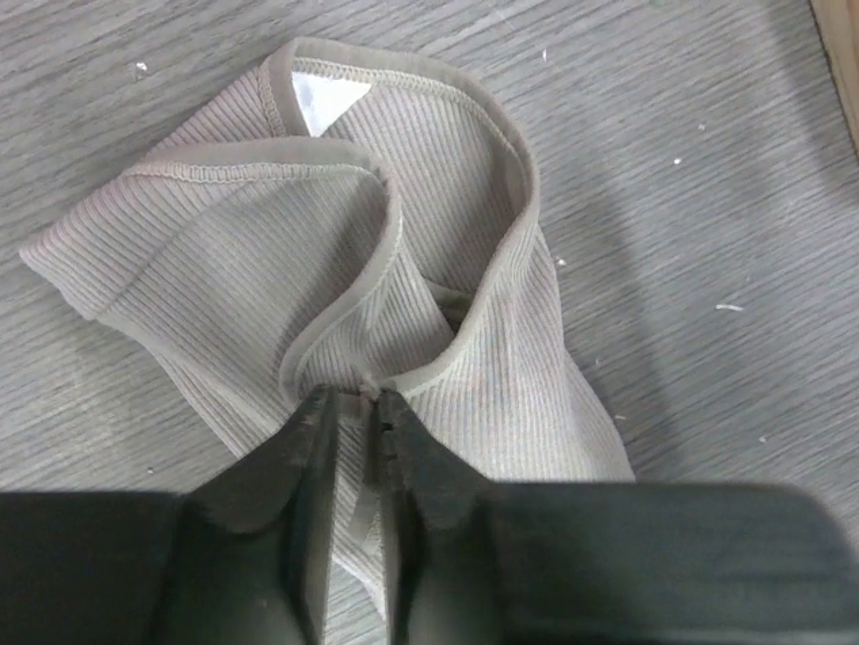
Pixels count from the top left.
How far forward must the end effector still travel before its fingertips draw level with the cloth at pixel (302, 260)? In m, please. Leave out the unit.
0.030
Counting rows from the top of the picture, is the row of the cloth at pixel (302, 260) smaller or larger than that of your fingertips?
smaller
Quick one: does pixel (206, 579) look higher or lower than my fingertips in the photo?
lower
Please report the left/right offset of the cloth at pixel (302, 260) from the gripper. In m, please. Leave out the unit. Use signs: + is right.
-0.014
